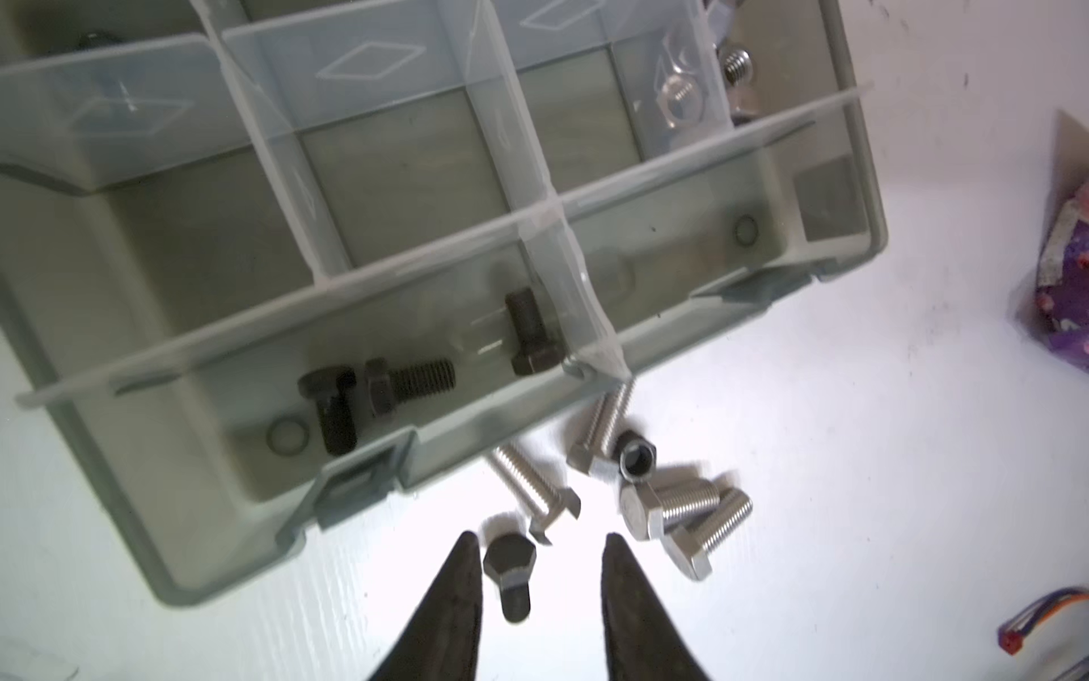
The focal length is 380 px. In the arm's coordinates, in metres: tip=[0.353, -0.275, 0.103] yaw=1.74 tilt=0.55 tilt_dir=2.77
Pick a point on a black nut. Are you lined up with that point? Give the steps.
Black nut: at (636, 459)
Going straight down, the gripper lands at: (491, 458)
Error right in the image ~ 0.076 m
Error up in the image ~ -0.009 m
Image right, in the arm's axes = (cos(yaw), sin(yaw)) = (cos(1.74), sin(1.74)) = (-0.168, 0.986)
Image up, in the arm's axes = (-sin(yaw), cos(yaw)) = (-0.986, -0.168)
Move = error right * image right + error up * image up = 0.076 * (-0.168, 0.986) + (-0.009) * (-0.986, -0.168) = (-0.004, 0.076) m
Target = tip + move = (0.353, -0.275) + (-0.004, 0.076) = (0.349, -0.199) m
Distance to move = sqrt((-0.004)**2 + 0.076**2) = 0.076 m
Lined up (within 0.02 m)? 0.076 >= 0.02, so no
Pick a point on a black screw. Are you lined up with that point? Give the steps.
Black screw: at (510, 574)
Going straight down, the gripper lands at: (491, 458)
Error right in the image ~ 0.007 m
Error up in the image ~ -0.045 m
Image right, in the arm's axes = (cos(yaw), sin(yaw)) = (cos(1.74), sin(1.74)) = (-0.168, 0.986)
Image up, in the arm's axes = (-sin(yaw), cos(yaw)) = (-0.986, -0.168)
Move = error right * image right + error up * image up = 0.007 * (-0.168, 0.986) + (-0.045) * (-0.986, -0.168) = (0.043, 0.014) m
Target = tip + move = (0.353, -0.275) + (0.043, 0.014) = (0.396, -0.261) m
Distance to move = sqrt(0.043**2 + 0.014**2) = 0.045 m
Lined up (within 0.02 m)? 0.045 >= 0.02, so no
